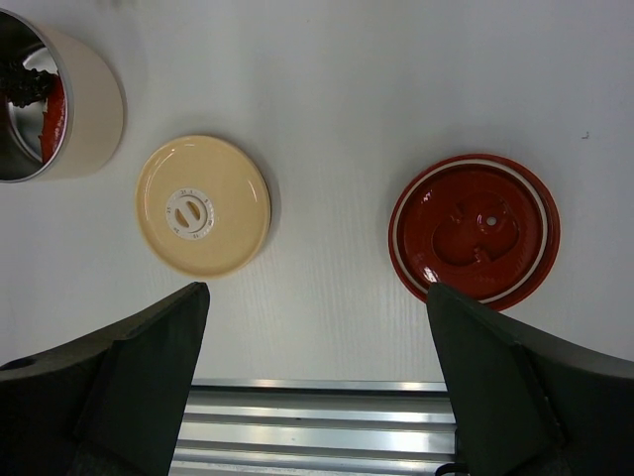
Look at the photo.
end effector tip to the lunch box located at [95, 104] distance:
24.0cm
